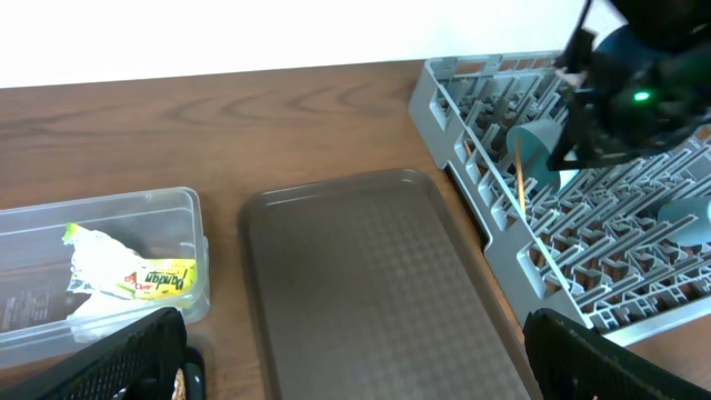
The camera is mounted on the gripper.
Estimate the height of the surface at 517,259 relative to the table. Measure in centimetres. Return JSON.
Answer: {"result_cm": 5.4}
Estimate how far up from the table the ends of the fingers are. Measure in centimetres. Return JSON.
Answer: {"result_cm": 34.7}
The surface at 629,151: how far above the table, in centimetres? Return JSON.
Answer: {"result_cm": 23.9}
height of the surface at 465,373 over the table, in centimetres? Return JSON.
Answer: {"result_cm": 0.0}
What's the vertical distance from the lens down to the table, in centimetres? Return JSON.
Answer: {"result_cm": 44.4}
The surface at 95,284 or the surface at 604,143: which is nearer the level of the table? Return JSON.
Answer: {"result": "surface at 95,284"}
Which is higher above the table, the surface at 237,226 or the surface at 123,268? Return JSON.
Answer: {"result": "surface at 123,268"}
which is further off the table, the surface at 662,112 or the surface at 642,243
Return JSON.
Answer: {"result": "surface at 662,112"}
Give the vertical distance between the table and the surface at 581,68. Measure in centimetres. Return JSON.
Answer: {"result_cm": 25.9}
